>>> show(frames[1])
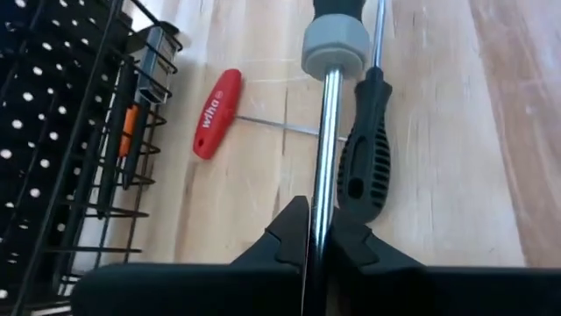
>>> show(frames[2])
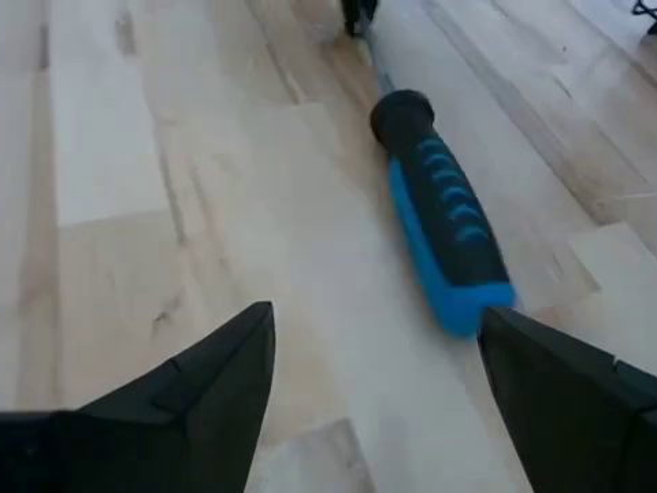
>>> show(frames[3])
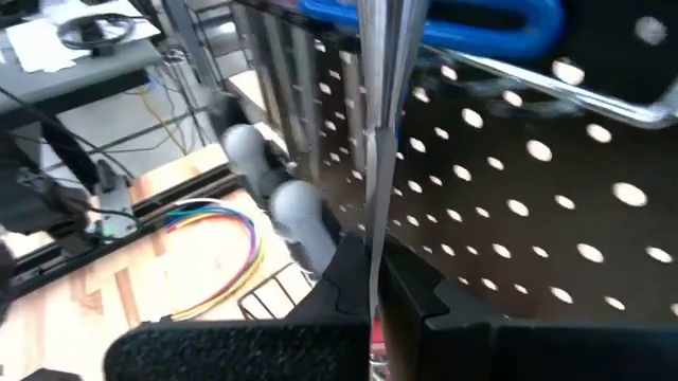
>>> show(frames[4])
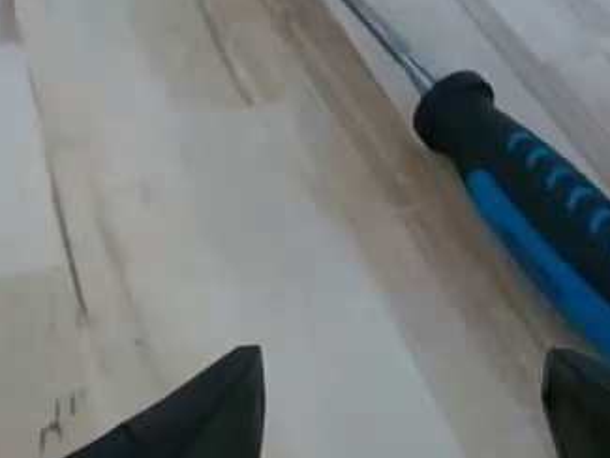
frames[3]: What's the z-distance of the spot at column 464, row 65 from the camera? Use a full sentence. The camera is separated from the spot at column 464, row 65 by 0.113 m.
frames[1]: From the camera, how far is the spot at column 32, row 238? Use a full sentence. The spot at column 32, row 238 has a depth from the camera of 0.227 m.
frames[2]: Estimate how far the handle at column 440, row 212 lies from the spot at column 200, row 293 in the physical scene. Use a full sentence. The distance separating the spot at column 200, row 293 and the handle at column 440, row 212 is roughly 0.101 m.
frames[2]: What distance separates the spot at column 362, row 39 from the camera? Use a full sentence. The z-distance from the camera to the spot at column 362, row 39 is 0.292 m.
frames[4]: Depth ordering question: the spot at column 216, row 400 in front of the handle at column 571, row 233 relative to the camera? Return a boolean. True
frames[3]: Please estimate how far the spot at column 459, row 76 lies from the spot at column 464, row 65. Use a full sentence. The Euclidean distance from the spot at column 459, row 76 to the spot at column 464, row 65 measures 0.004 m.
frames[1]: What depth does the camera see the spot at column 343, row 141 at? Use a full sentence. The z-distance from the camera to the spot at column 343, row 141 is 0.183 m.
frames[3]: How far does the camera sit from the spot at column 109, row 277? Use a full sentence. The range from the camera to the spot at column 109, row 277 is 0.541 m.
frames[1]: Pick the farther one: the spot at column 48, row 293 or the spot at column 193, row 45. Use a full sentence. Of the spot at column 48, row 293 and the spot at column 193, row 45, the one with the larger depth is the spot at column 193, row 45.
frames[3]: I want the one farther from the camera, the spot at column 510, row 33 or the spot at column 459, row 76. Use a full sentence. Between the spot at column 510, row 33 and the spot at column 459, row 76, the greater distance from the camera belongs to the spot at column 459, row 76.
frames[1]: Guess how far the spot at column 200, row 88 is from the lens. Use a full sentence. Judging by eye, the spot at column 200, row 88 is 0.267 m from the camera.
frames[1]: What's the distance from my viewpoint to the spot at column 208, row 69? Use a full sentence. The camera sees the spot at column 208, row 69 at a depth of 0.270 m.
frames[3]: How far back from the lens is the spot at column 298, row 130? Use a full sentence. Relative to the camera, the spot at column 298, row 130 sits at a depth of 0.227 m.
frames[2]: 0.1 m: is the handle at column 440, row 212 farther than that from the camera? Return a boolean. True
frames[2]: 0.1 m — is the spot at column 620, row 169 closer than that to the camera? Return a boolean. False
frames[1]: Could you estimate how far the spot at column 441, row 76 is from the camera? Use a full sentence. The distance between the lens and the spot at column 441, row 76 is 0.165 m.
